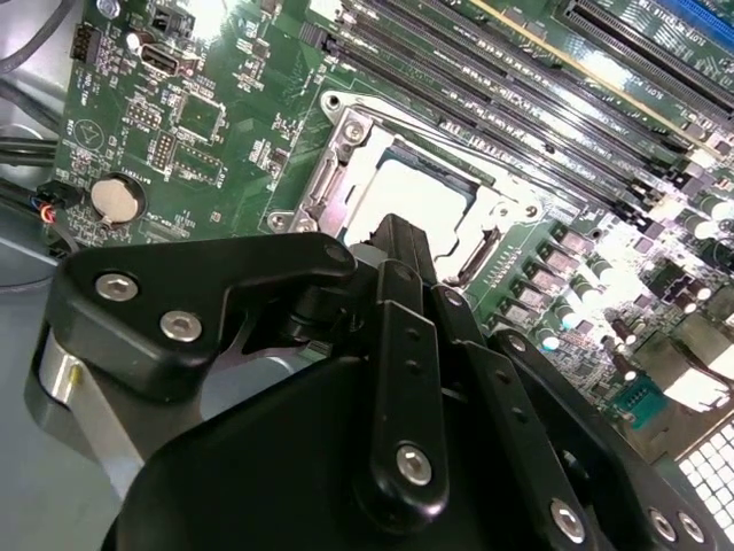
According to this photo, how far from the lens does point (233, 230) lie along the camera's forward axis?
0.205 metres

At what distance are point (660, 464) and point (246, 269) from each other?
22.6 centimetres

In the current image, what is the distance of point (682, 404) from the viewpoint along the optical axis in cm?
20.3

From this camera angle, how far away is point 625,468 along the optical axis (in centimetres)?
9.1

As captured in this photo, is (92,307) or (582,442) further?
(582,442)

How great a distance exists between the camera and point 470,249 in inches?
7.81

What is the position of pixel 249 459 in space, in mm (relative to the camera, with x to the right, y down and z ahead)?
(-16, 26, 63)

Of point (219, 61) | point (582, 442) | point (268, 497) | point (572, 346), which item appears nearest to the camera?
point (268, 497)

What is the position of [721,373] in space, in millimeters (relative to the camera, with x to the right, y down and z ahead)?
(155, 44, 195)

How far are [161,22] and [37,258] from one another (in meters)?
0.121

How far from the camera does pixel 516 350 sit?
12.0cm

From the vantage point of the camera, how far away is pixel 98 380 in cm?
7.0

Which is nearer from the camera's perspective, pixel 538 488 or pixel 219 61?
pixel 538 488

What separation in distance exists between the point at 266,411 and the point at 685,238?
0.673 ft

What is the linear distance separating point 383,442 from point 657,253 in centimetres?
19.0

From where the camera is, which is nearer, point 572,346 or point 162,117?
point 162,117

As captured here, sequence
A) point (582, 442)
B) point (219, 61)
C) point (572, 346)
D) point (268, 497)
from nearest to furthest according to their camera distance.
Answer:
point (268, 497)
point (582, 442)
point (219, 61)
point (572, 346)

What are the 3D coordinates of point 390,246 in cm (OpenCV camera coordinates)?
(0.8, -0.8, 14.6)

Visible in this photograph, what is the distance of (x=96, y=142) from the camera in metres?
0.189

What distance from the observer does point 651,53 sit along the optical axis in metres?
0.163

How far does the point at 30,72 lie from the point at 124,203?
0.223 feet

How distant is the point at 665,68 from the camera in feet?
0.545

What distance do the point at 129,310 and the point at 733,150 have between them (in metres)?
0.222
